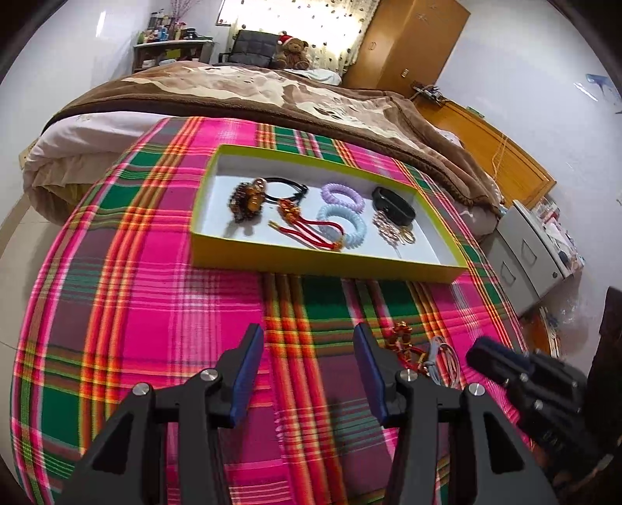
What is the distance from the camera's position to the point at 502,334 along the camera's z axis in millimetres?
234

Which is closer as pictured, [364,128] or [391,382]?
[391,382]

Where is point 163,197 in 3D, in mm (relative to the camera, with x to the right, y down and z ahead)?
(-141, -69, 197)

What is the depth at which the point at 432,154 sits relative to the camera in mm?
925

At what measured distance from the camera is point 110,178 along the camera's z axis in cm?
18.3

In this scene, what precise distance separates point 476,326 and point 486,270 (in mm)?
153

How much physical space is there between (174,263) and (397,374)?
0.16m

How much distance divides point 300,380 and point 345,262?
92 millimetres

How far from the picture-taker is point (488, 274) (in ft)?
1.02

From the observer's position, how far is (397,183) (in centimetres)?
30.7

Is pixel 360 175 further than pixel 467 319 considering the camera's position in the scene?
Yes

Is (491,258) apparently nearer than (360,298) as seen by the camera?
No

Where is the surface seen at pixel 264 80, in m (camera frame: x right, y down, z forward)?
(-0.217, -0.944, 0.919)

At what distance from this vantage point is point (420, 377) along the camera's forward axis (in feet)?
0.24

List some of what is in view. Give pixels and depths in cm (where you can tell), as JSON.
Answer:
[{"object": "red cord charm", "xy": [404, 340]}, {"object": "pale blue cord bracelet", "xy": [441, 359]}, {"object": "plaid cloth", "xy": [156, 311], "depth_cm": 13.4}, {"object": "yellow-rimmed tray", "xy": [331, 268], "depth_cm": 18.5}]

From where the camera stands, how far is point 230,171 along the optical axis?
249 millimetres

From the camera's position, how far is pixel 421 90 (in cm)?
141.9

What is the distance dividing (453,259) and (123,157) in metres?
0.43
